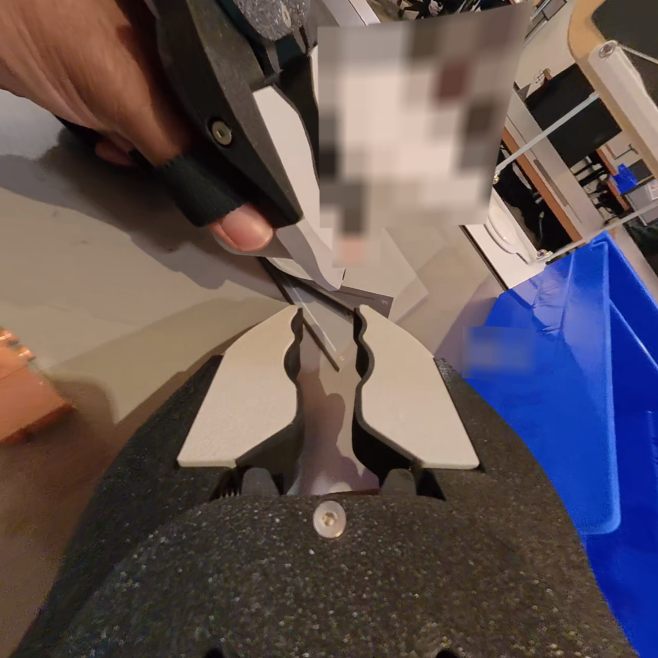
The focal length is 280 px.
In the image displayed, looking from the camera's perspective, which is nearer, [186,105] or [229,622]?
[229,622]

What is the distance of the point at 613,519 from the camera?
0.265 feet

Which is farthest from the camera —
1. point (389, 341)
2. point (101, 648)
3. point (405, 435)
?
point (389, 341)

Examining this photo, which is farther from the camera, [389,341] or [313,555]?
[389,341]

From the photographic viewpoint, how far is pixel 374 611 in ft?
0.13

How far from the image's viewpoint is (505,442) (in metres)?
0.07

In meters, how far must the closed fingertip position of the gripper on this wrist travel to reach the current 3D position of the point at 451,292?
0.18

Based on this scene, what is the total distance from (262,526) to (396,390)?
1.92 inches

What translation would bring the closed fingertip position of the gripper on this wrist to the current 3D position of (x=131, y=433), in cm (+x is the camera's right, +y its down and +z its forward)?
(-8.0, 5.2, -3.2)

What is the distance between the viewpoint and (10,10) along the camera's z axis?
7.0 centimetres

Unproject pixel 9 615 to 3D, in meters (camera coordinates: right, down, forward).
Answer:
(-0.096, 0.086, 0.083)

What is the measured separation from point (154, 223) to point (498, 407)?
0.22m

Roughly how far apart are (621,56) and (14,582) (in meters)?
0.56

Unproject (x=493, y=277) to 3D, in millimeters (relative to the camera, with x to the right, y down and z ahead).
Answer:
(199, -62, 334)

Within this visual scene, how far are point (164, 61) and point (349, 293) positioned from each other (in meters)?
0.13

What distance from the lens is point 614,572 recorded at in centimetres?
21.5

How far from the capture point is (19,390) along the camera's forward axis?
75mm

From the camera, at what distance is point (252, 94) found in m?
0.08

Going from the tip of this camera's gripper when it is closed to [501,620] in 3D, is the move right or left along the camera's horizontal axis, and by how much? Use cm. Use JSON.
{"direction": "right", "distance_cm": 2.5}

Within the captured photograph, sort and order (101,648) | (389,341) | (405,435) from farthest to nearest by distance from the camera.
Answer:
(389,341) > (405,435) > (101,648)

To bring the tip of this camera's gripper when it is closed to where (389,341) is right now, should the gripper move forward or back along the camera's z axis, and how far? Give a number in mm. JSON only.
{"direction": "back", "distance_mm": 42}

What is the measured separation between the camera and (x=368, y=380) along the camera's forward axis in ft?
0.28

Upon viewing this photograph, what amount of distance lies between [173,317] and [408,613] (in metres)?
0.14

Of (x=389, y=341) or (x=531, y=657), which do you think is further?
(x=389, y=341)

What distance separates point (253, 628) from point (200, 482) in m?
0.03

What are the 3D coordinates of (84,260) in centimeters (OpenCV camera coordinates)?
(-11.1, -3.1, 12.5)

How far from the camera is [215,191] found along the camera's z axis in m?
0.10
